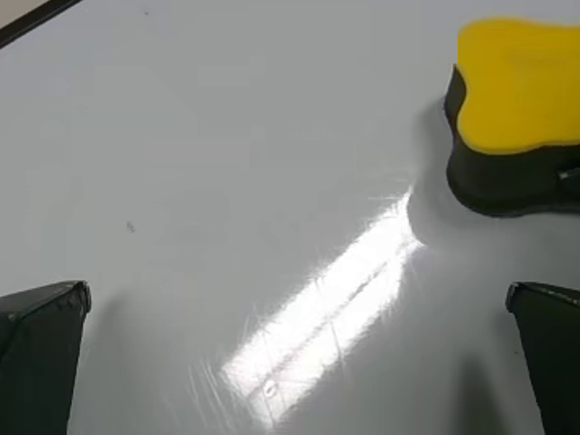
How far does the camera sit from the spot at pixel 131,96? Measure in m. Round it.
Approximately 0.14 meters
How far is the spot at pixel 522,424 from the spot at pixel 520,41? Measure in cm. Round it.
Approximately 7 centimeters
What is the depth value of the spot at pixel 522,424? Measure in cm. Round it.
Approximately 11 centimeters
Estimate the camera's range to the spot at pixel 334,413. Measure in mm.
Approximately 107 millimeters
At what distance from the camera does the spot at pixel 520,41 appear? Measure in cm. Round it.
Approximately 13 centimeters
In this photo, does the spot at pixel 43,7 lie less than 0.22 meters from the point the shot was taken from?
Yes
